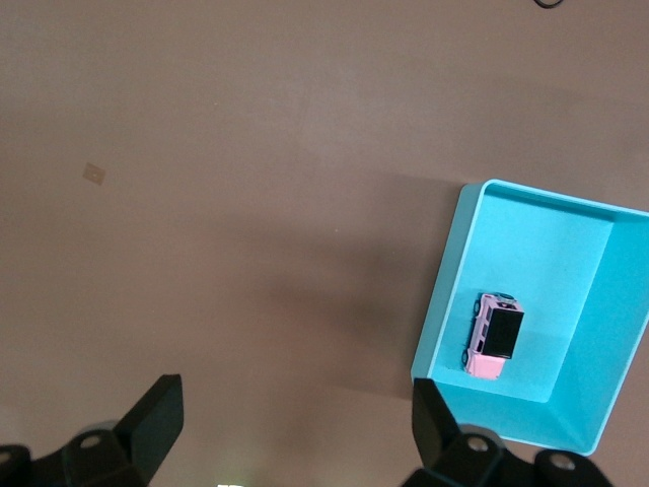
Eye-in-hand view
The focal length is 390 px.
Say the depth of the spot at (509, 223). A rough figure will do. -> 55 cm.
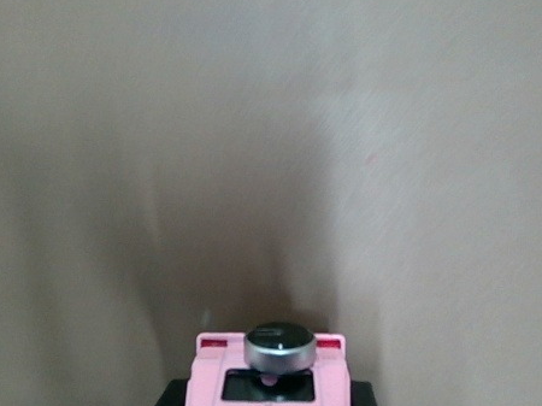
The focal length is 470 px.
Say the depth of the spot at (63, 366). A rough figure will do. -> 17 cm.
